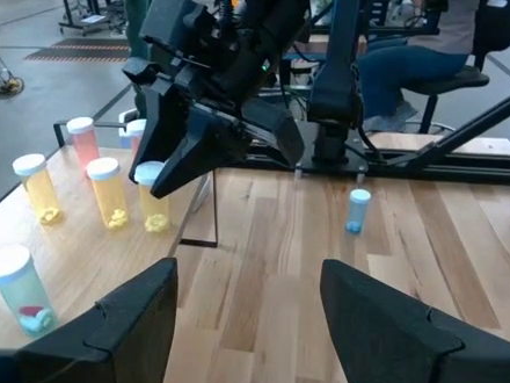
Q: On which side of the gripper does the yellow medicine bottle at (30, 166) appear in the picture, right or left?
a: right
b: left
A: b: left
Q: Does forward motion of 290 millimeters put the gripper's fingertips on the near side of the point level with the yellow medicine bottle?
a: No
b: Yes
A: a: No
